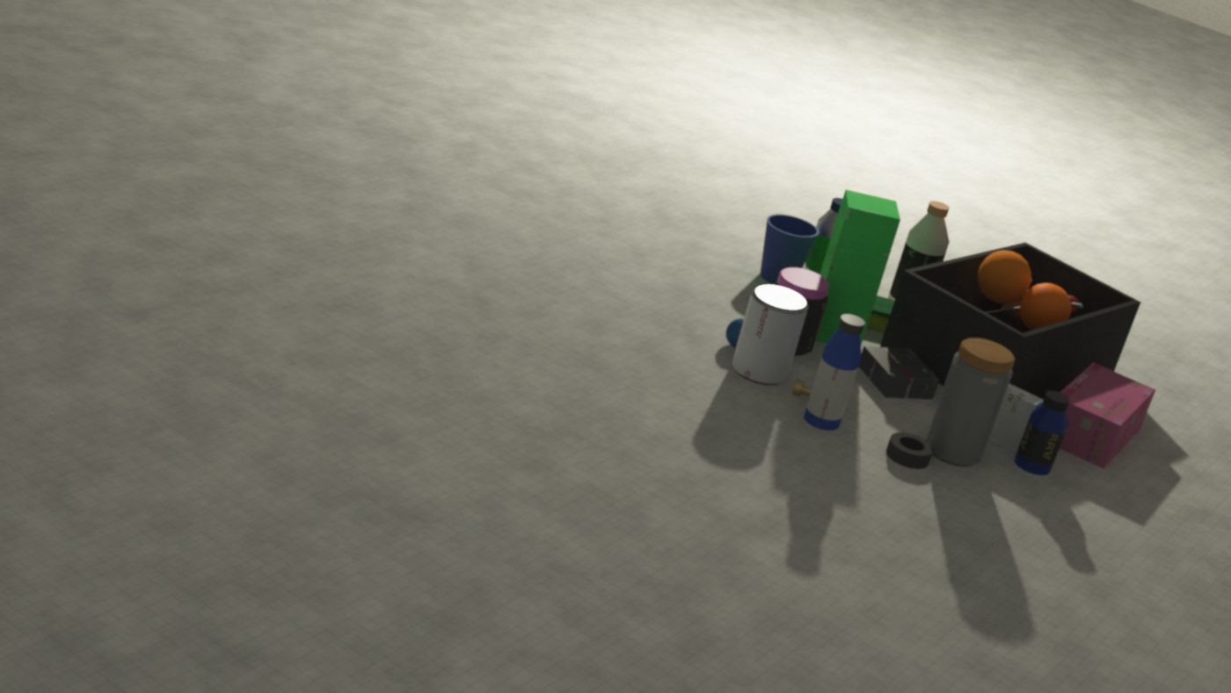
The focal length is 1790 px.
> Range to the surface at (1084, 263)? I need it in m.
about 2.95 metres
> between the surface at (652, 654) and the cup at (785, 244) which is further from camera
the cup at (785, 244)
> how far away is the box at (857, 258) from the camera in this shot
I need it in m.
about 2.38 metres
